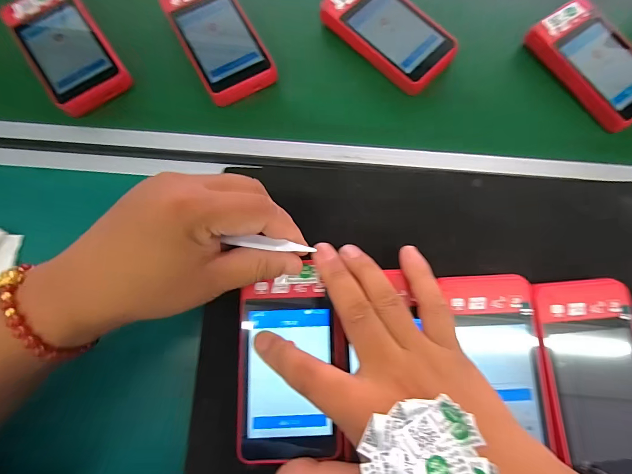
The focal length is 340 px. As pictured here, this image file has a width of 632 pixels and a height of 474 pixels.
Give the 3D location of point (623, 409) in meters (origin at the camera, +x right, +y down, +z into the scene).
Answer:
(0.192, 0.108, 0.199)

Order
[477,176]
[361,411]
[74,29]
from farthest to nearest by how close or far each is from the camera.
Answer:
[74,29] > [477,176] > [361,411]

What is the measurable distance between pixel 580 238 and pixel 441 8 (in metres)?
1.872

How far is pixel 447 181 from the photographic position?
0.811ft

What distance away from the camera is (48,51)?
307 millimetres

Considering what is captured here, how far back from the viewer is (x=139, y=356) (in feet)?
0.972

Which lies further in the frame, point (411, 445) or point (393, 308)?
point (393, 308)

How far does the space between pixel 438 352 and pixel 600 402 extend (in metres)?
0.123

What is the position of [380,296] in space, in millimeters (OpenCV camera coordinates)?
(39, 35, 197)

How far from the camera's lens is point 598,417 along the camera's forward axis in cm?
20.3

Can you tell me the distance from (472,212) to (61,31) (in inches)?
15.06

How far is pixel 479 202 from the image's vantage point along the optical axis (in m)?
0.244

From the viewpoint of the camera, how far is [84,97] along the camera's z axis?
29.5 centimetres

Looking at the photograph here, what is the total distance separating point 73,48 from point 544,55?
415 millimetres

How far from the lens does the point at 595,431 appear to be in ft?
0.660

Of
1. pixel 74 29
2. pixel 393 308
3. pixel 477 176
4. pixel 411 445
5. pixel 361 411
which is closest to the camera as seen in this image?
pixel 411 445

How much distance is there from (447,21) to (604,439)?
196.8 cm

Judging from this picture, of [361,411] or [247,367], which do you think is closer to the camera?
[361,411]

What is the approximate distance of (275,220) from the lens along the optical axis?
0.191 metres

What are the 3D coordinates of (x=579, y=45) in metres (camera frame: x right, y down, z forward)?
(0.236, -0.171, 0.284)

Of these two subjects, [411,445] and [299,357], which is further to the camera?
[299,357]

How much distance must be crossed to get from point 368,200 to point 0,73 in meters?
0.445

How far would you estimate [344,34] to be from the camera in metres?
0.302
